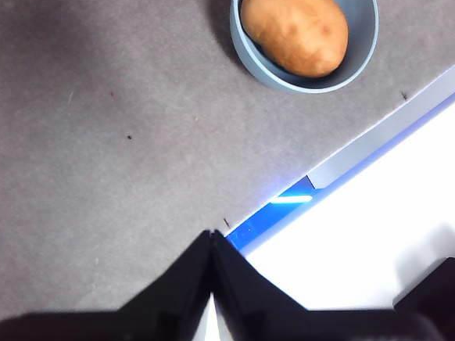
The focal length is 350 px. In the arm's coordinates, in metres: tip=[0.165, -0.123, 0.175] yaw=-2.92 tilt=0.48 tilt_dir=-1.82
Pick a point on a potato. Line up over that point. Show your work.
Potato: pixel (294, 19)
Where the gripper would land: (164, 219)
Offset right in the image ≈ 0.090 m
Offset up in the image ≈ 0.151 m
Image right, in the arm's axes = (cos(yaw), sin(yaw)) = (cos(-2.92), sin(-2.92)) = (-0.976, -0.220)
Image up, in the arm's axes = (-sin(yaw), cos(yaw)) = (0.220, -0.976)
Move = offset right · image right + offset up · image up = 0.090 · (-0.976, -0.220) + 0.151 · (0.220, -0.976) = (-0.055, -0.167) m
Goal = tip + move = (0.165, -0.123) + (-0.055, -0.167) = (0.110, -0.290) m
Length of the move = √((-0.055)² + (-0.167)²) = 0.176 m
Lined up already (within 0.02 m)? 0.176 ≥ 0.02, so no
